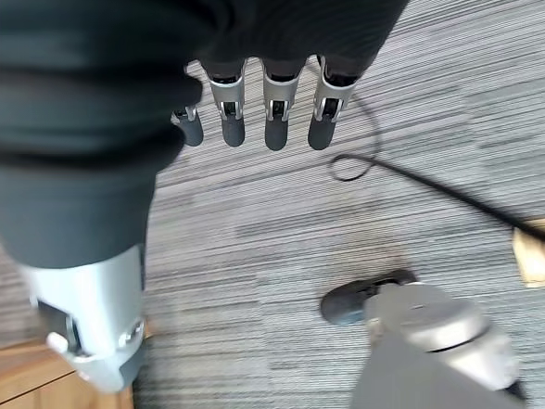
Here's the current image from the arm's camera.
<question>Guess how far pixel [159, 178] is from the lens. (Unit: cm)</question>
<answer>67.7</answer>
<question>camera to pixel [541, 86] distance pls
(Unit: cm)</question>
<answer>55.5</answer>
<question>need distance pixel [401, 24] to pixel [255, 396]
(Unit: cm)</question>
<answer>79.6</answer>
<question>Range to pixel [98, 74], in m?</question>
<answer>0.041</answer>
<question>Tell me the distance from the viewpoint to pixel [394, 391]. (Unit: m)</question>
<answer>0.220</answer>
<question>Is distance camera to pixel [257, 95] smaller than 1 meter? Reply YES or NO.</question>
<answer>YES</answer>
